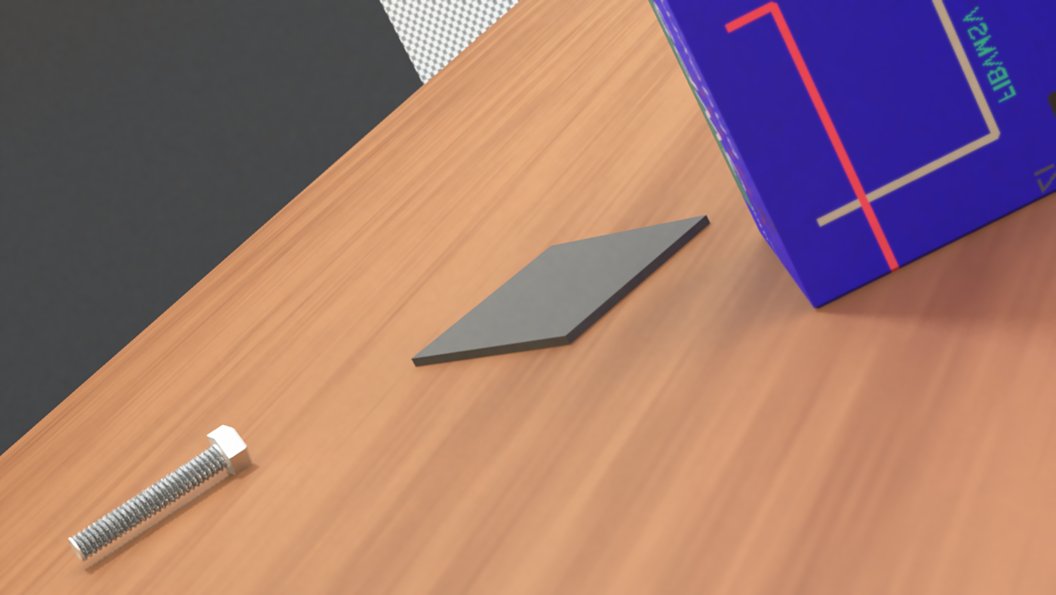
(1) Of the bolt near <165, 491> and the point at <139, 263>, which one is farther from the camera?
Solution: point at <139, 263>
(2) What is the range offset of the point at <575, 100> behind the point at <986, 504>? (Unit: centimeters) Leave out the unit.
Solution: 36.1
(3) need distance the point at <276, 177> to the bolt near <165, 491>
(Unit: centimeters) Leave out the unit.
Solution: 63.3
